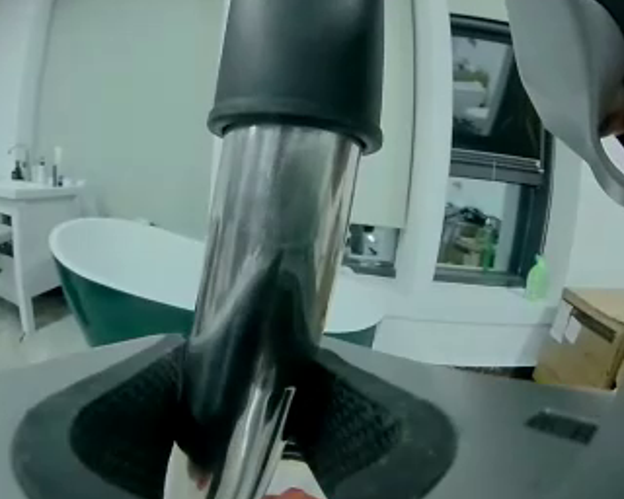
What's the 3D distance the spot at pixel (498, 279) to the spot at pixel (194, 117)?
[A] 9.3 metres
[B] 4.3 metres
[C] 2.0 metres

C

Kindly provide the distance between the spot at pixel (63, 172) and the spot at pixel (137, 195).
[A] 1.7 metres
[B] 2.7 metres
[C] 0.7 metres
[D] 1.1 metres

C

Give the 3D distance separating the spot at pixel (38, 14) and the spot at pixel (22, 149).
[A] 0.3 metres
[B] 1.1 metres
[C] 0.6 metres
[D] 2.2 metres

B

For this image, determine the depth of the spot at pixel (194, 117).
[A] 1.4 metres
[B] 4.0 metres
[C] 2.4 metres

A

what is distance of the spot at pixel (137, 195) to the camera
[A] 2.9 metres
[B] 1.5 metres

B

